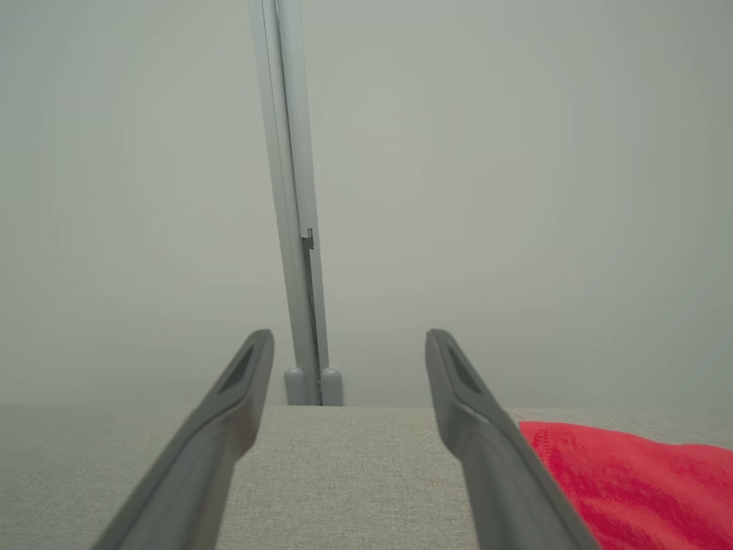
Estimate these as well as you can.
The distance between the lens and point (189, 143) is 60 cm.
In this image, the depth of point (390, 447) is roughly 32 cm.
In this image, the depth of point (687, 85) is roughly 54 cm.
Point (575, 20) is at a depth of 53 cm.
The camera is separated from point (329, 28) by 55 cm.
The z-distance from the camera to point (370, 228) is 62 cm.
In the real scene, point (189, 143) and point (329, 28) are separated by 27 cm, point to point.
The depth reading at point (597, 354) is 65 cm.
